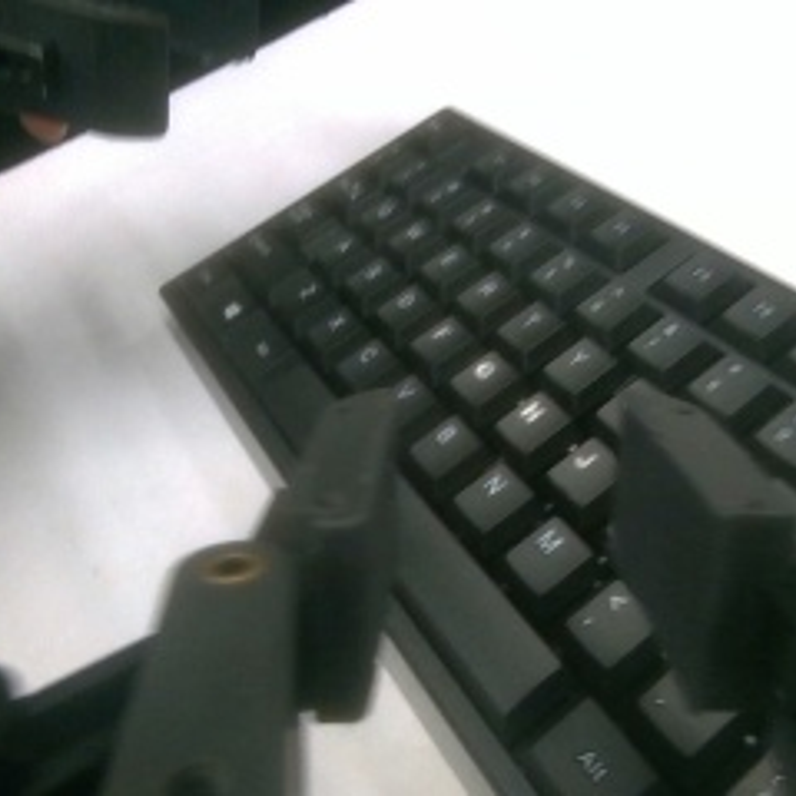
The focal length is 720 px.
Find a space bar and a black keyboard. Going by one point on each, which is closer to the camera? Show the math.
Space bar: at (495, 655), depth ≈ 13.6 cm
Black keyboard: at (462, 280), depth ≈ 20.1 cm
Comparison: 13.6 < 20.1
Answer: space bar
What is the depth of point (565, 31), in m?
0.318
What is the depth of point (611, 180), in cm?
24.7
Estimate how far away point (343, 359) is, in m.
0.198
